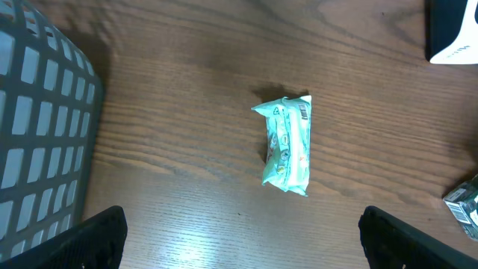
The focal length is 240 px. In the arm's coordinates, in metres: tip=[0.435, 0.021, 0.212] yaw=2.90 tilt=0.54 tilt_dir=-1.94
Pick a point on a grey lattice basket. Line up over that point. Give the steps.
Grey lattice basket: at (50, 86)
Spot straight below the gripper: (226, 175)
Offset right in the image ≈ -0.142 m
Offset up in the image ≈ 0.077 m
Image right, in the arm's axes = (cos(yaw), sin(yaw)) = (cos(2.90), sin(2.90)) = (-0.971, 0.239)
Image up, in the arm's axes = (-sin(yaw), cos(yaw)) = (-0.239, -0.971)
Move = offset right · image right + offset up · image up = -0.142 · (-0.971, 0.239) + 0.077 · (-0.239, -0.971) = (0.119, -0.109) m
Goal = tip + move = (0.435, 0.021) + (0.119, -0.109) = (0.554, -0.088) m
Length of the move = √(0.119² + (-0.109)²) = 0.161 m
Lined up before the move (within 0.02 m)? 0.161 ≥ 0.02, so no
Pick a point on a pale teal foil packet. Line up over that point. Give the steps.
Pale teal foil packet: at (286, 112)
Spot straight below the gripper: (226, 175)
Offset right in the image ≈ 0.067 m
Offset up in the image ≈ 0.075 m
Image right, in the arm's axes = (cos(yaw), sin(yaw)) = (cos(2.90), sin(2.90)) = (-0.971, 0.239)
Image up, in the arm's axes = (-sin(yaw), cos(yaw)) = (-0.239, -0.971)
Move = offset right · image right + offset up · image up = 0.067 · (-0.971, 0.239) + 0.075 · (-0.239, -0.971) = (-0.083, -0.057) m
Goal = tip + move = (0.435, 0.021) + (-0.083, -0.057) = (0.352, -0.036) m
Length of the move = √((-0.083)² + (-0.057)²) = 0.101 m
Lined up before the move (within 0.02 m)? 0.101 ≥ 0.02, so no
